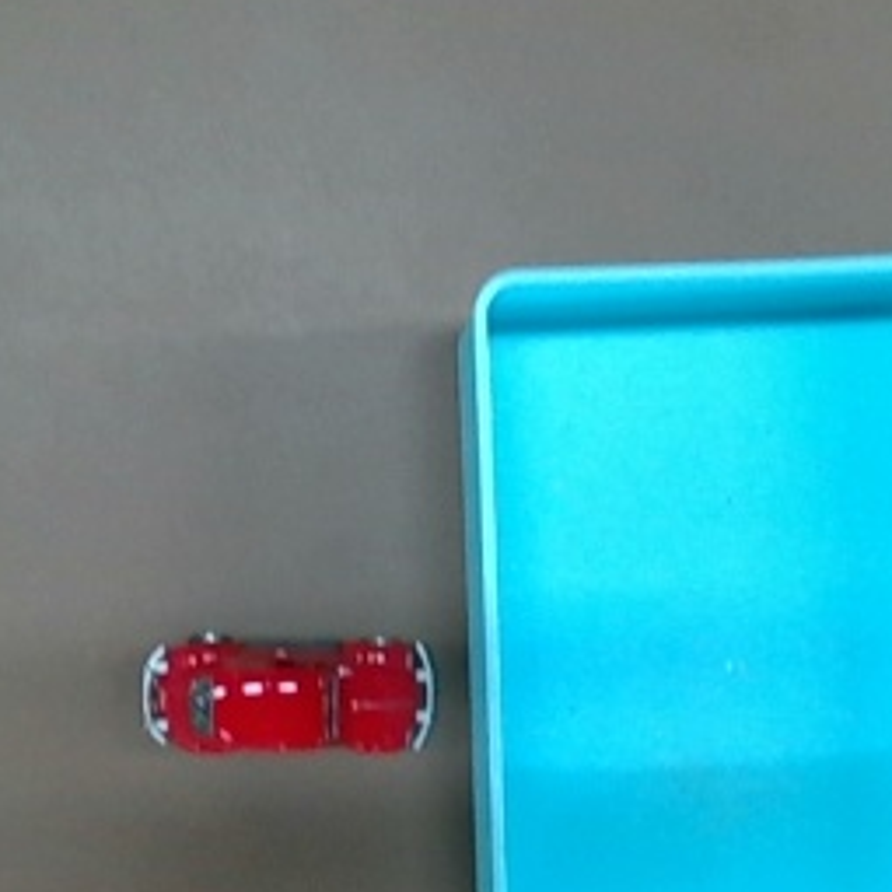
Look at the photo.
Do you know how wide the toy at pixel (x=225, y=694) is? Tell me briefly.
It's about 4.5cm across.
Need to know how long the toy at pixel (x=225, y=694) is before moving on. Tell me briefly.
I'd say 11.5cm.
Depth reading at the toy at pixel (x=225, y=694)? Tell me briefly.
52.4cm, roughly.
